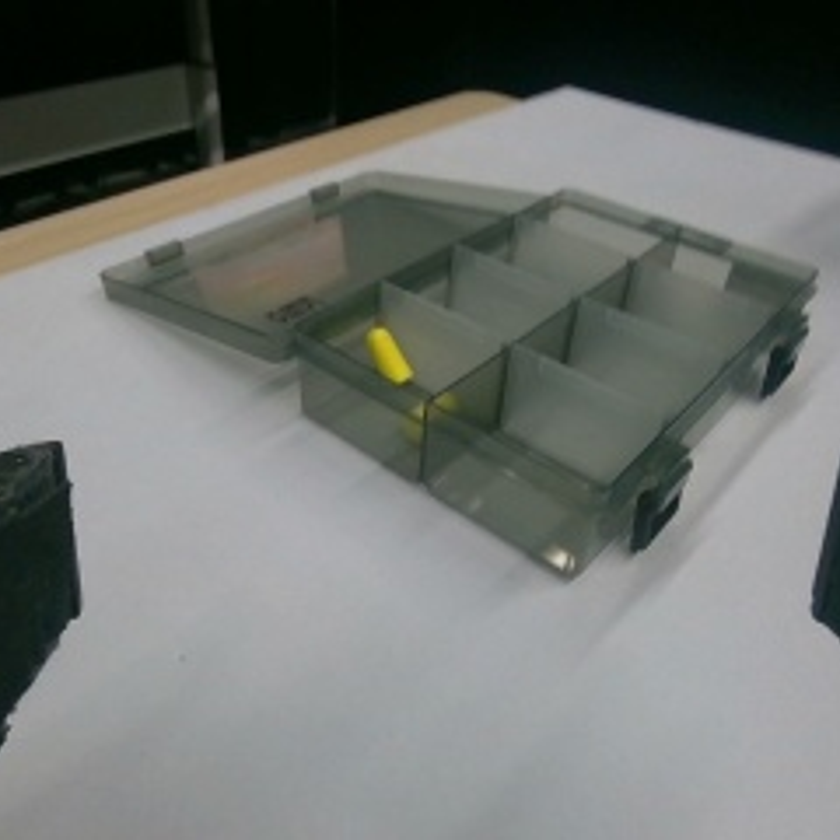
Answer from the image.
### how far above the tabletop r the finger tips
5 inches

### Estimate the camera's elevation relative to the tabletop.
8 inches

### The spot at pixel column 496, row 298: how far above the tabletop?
1 inch

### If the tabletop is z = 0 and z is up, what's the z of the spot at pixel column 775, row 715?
0 inches

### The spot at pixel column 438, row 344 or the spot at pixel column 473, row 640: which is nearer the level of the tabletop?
The spot at pixel column 473, row 640

